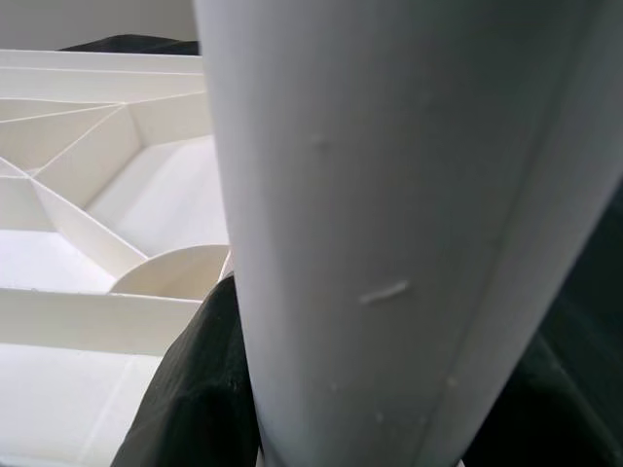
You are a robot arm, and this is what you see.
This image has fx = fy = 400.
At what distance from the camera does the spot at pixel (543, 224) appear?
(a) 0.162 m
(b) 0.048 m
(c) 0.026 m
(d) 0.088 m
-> (b) 0.048 m
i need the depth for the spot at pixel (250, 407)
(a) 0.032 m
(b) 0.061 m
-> (b) 0.061 m
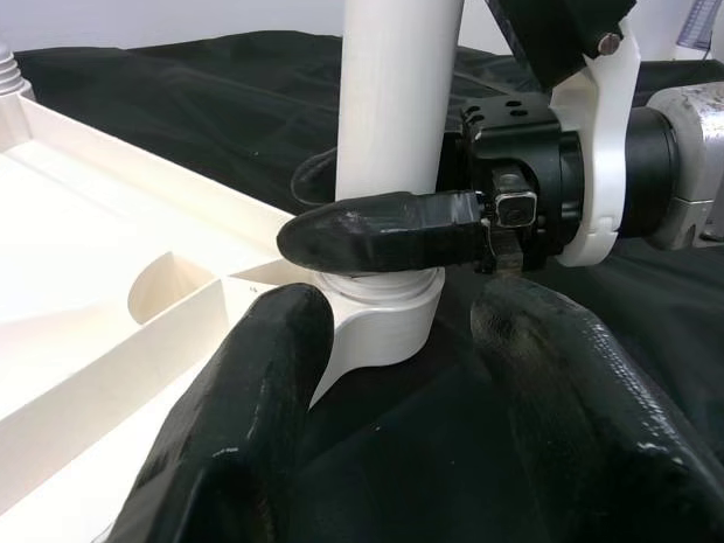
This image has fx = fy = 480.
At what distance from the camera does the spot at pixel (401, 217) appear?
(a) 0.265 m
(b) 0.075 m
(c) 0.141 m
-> (c) 0.141 m
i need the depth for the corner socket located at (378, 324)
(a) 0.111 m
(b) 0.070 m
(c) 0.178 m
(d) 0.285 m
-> (c) 0.178 m
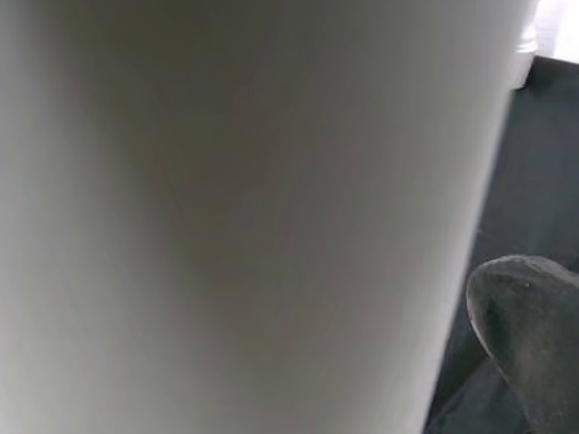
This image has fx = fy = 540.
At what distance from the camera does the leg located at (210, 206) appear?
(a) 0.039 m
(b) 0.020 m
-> (a) 0.039 m
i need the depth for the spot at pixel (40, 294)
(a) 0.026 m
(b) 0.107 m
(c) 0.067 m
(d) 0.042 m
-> (d) 0.042 m
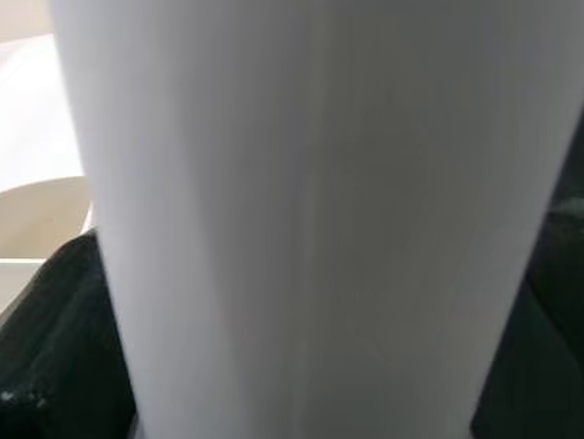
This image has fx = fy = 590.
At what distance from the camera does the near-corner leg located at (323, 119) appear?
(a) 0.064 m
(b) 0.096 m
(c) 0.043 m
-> (c) 0.043 m
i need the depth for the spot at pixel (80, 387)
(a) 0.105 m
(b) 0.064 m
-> (b) 0.064 m
